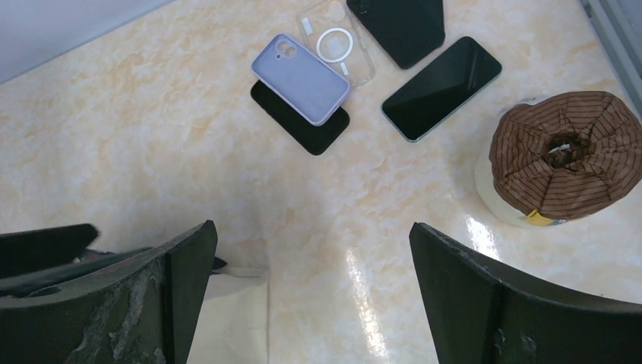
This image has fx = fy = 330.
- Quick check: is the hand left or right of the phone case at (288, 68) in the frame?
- right
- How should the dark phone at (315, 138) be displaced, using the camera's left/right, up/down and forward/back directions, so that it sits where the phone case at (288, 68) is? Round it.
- 2 inches left / 4 inches up / 1 inch forward
